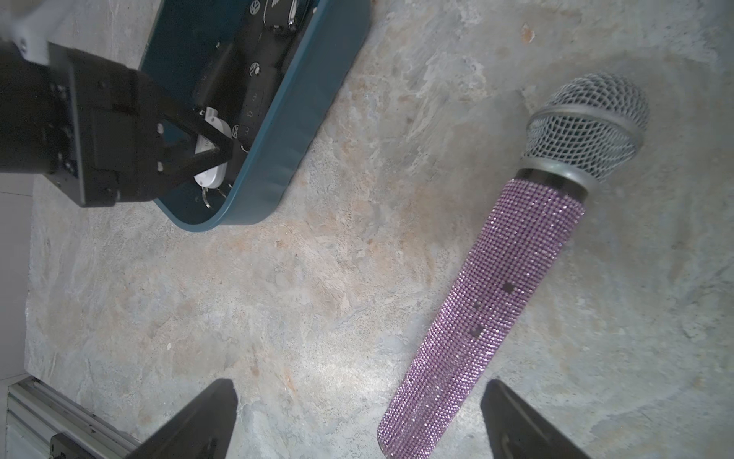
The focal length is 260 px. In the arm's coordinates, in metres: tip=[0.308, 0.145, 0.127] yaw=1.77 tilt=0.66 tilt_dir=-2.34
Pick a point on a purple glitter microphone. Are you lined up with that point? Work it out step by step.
Purple glitter microphone: at (496, 279)
Where the gripper would land if lowered straight down: (418, 320)
Offset right in the image ≈ 0.052 m
Offset up in the image ≈ 0.033 m
Image right, in the arm's axes = (cos(yaw), sin(yaw)) = (cos(1.77), sin(1.77)) = (-0.198, 0.980)
Image up, in the arm's axes = (-sin(yaw), cos(yaw)) = (-0.980, -0.198)
Move = offset right × image right + offset up × image up = 0.052 × (-0.198, 0.980) + 0.033 × (-0.980, -0.198) = (-0.043, 0.044) m
Goal = tip + move = (0.308, 0.145) + (-0.043, 0.044) = (0.265, 0.189) m
Distance to move = √((-0.043)² + 0.044²) = 0.062 m
Lined up (within 0.02 m)? 0.062 ≥ 0.02, so no
